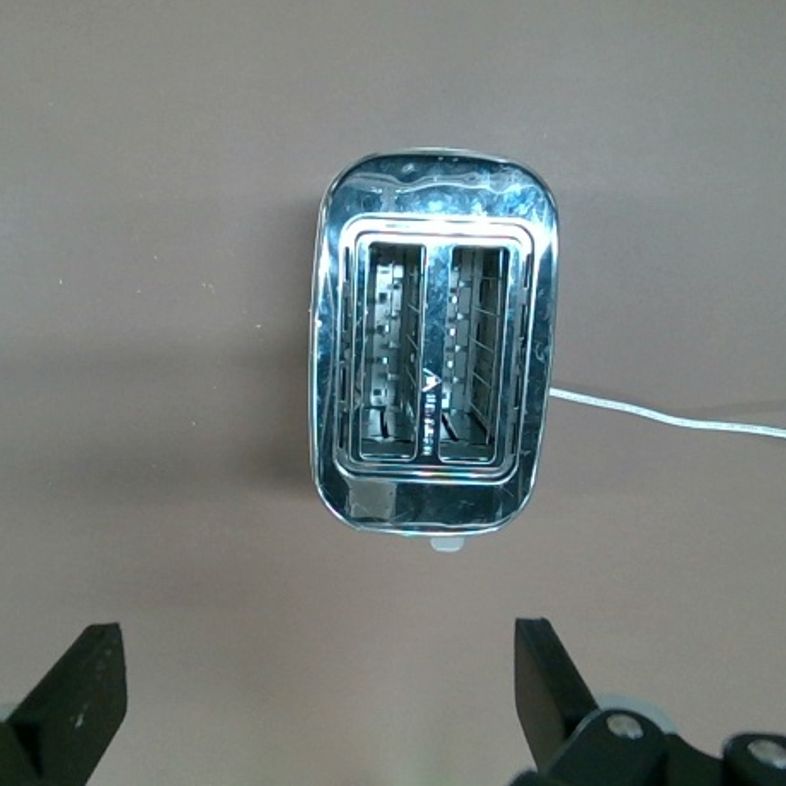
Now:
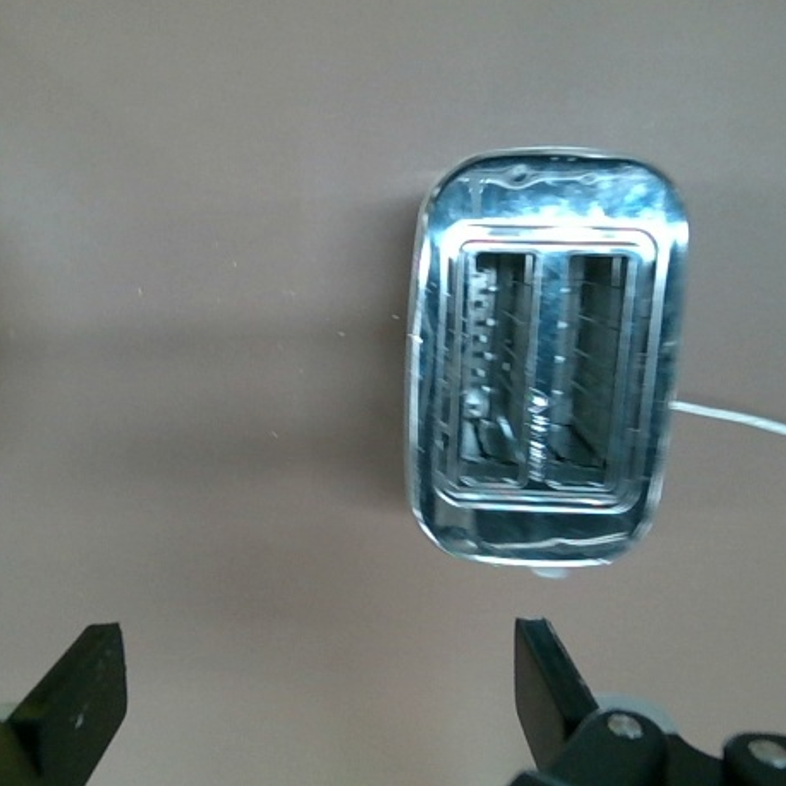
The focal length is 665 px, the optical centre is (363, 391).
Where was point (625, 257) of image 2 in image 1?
[506, 250]
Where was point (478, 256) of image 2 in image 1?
[372, 245]
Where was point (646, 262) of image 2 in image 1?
[524, 255]
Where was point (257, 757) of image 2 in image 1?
[175, 744]
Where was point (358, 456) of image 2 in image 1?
[274, 444]
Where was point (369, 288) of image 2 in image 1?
[284, 282]
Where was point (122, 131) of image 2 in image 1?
[44, 125]
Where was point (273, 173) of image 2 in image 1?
[193, 171]
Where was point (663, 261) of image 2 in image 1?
[539, 253]
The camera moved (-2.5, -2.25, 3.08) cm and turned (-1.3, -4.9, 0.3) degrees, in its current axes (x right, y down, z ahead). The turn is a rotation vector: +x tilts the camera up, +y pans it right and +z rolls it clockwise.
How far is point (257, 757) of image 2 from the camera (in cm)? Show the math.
Same point in image 1: (175, 744)
Lens distortion: small
With the camera's turn undone = (175, 744) rotated by (1.3, 4.9, -0.3) degrees = (239, 719)
Shift in y = 719 − 757 = -38 px
Pixels from centre = 719 − 391 = 328 px
Depth = (focal length × move down − pixels from centre × move ahead) / shift = (665 × (-2.25) − 328 × 3.08) / (-38) = (-1496.25 − 1010.24) / (-38) = -2506.49 / (-38) = 66.0 cm
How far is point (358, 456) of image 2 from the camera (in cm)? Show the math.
Same point in image 1: (274, 444)
Lens distortion: small
With the camera's turn undone = (274, 444) rotated by (1.3, 4.9, -0.3) degrees = (332, 429)
Shift in y = 429 − 456 = -27 px
Pixels from centre = 429 − 391 = 38 px
Depth = (focal length × move down − pixels from centre × move ahead) / shift = (665 × (-2.25) − 38 × 3.08) / (-27) = (-1496.25 − 117.04) / (-27) = -1613.29 / (-27) = 59.8 cm
